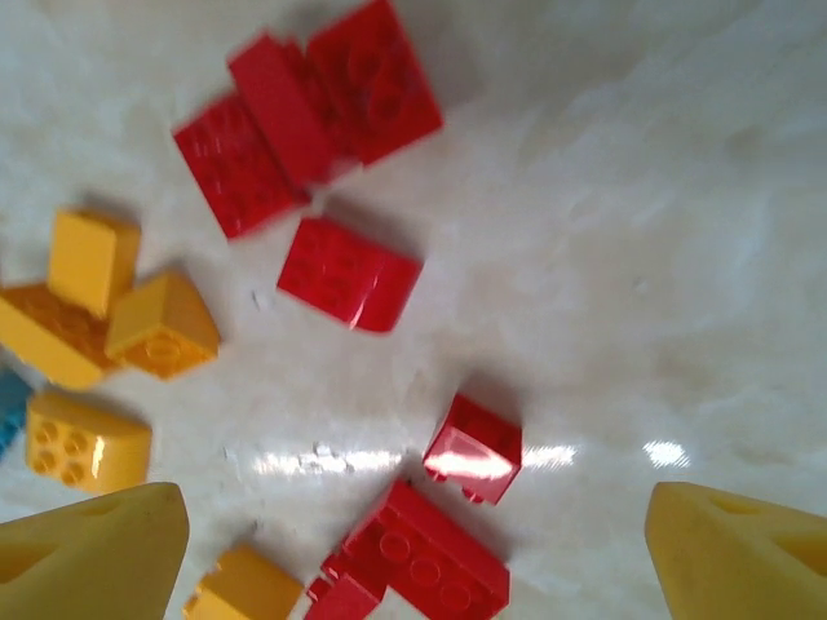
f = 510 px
Question: Tell me the sideways distance I'd have to cover to line up with the small red brick seen at (473, 447). (in centimetres) Return JSON. Count right as positive.
Answer: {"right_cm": 2.1}

Question: Estimate the distance between the camera and the longer red brick seen at (420, 559). (in centimetres) Return JSON.
Answer: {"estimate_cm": 20.6}

Question: In the wrist camera image, what side-to-side and up-down translation aligns the tool tip with the longer red brick seen at (420, 559) in centimetres? Return JSON. Positive means right and up.
Answer: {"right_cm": 0.2, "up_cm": -10.7}

Question: 20 centimetres forward along the gripper axis — would that still leave it short of the small red brick seen at (473, 447)? Return JSON.
Answer: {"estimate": false}

